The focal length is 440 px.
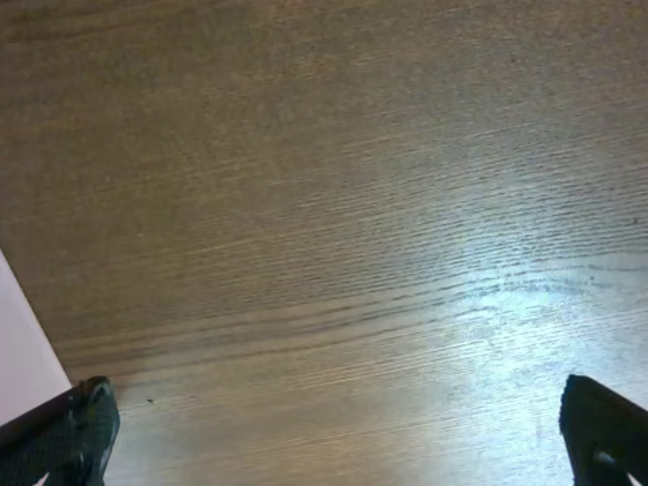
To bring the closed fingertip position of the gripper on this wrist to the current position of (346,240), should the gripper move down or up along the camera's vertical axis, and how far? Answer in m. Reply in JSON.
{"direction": "up", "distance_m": 0.036}

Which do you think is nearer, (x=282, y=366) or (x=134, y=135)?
(x=134, y=135)

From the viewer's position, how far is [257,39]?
0.571 ft

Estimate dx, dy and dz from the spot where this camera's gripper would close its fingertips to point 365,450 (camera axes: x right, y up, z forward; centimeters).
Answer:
(2.5, -9.5, 17.8)

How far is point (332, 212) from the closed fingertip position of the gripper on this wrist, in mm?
122

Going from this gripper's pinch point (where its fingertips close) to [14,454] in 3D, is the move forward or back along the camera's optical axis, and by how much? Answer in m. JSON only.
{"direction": "back", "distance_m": 0.029}

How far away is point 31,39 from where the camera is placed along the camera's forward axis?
16.9 cm

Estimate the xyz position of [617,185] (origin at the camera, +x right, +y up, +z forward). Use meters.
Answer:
(0.142, 0.028, 0.209)

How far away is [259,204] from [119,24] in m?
0.090

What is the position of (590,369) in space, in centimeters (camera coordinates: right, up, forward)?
(15.8, -7.5, 25.6)

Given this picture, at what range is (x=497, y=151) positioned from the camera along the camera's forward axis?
7.81 inches

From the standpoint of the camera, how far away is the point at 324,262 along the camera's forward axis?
8.54 inches

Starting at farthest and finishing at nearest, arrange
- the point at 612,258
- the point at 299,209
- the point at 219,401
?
the point at 219,401, the point at 612,258, the point at 299,209

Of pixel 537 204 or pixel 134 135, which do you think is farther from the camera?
pixel 537 204

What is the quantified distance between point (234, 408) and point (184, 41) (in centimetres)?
19.3

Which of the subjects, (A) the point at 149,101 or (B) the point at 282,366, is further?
(B) the point at 282,366

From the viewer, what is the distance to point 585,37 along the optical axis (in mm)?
180

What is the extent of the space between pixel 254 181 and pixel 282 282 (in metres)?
0.054

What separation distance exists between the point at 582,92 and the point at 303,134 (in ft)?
0.406

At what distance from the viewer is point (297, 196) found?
7.95 inches

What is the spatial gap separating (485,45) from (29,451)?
0.195 m

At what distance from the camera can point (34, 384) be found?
0.229 metres

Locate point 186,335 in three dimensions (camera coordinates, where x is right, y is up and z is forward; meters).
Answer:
(-0.072, -0.048, 0.230)

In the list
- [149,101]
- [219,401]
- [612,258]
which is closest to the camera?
[149,101]

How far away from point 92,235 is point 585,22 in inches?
9.22

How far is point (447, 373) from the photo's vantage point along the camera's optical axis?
0.251m

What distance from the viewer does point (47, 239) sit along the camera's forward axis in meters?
0.204
